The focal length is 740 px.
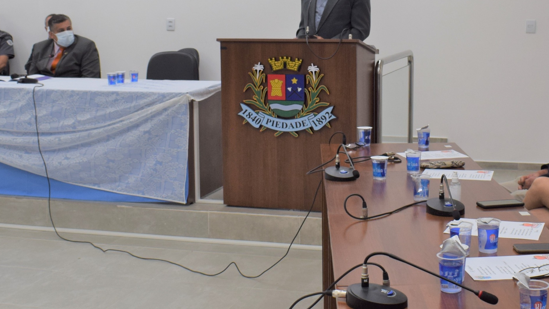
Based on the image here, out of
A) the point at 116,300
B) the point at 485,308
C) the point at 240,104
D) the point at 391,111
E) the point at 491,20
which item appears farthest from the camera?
the point at 491,20

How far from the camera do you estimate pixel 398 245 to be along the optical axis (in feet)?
6.67

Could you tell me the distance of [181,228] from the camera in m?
4.73

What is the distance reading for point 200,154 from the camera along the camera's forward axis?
4840mm

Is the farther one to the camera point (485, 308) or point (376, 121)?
point (376, 121)

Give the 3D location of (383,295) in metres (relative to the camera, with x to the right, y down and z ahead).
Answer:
(0.24, 0.31, 1.61)

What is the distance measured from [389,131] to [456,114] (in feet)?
5.52

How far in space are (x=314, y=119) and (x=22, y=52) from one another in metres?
4.67

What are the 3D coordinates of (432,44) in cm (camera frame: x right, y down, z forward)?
(145, -101, 669)

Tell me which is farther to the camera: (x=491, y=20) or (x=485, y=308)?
(x=491, y=20)

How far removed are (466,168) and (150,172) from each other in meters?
2.25

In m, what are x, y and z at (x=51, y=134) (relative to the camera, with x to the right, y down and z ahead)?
(-1.46, -0.13, 5.02)

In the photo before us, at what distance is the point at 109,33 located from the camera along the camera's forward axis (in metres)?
7.61

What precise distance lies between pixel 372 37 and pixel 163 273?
3627 millimetres

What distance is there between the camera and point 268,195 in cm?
450

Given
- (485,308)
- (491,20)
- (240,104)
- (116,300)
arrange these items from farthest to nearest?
(491,20)
(240,104)
(116,300)
(485,308)

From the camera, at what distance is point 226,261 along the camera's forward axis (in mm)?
4242

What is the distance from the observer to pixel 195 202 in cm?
480

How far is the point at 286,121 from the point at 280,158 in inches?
8.9

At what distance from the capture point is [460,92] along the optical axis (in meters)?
6.69

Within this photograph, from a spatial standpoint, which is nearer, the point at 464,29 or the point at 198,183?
the point at 198,183

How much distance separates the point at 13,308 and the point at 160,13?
4358 millimetres

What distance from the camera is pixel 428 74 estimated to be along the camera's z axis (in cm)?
673
